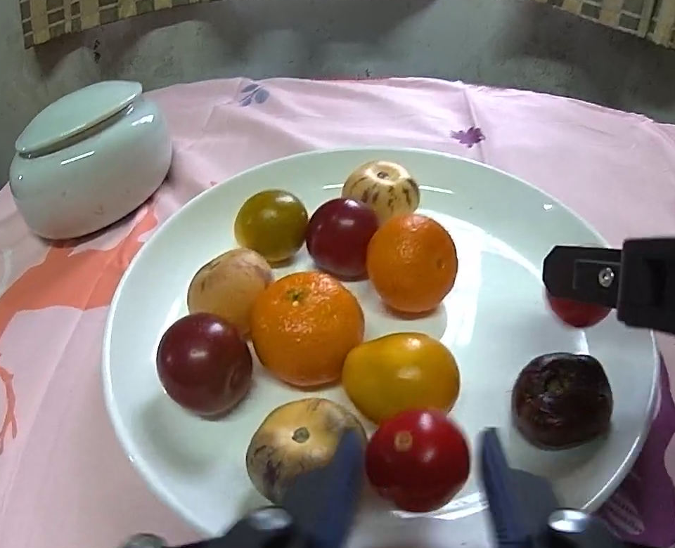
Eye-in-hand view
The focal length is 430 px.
[request] Tell me which of pixel 508,435 and pixel 368,210 is more distant from the lens.
[reply] pixel 368,210
[request] Verify: pixel 233,185 has smaller depth from the camera than pixel 462,529. True or false?
[reply] false
[request] What's the distance between pixel 462,529 and pixel 448,10? Report lengths in millimetres.
[reply] approx. 913 millimeters
[request] Estimate how far from the lens pixel 448,10 is. Report lengths in millimetres.
[reply] approx. 755 millimeters
[request] how far away is pixel 485,387 from the camera in this shot
Report lengths in millimetres.
[reply] approx. 174 millimeters
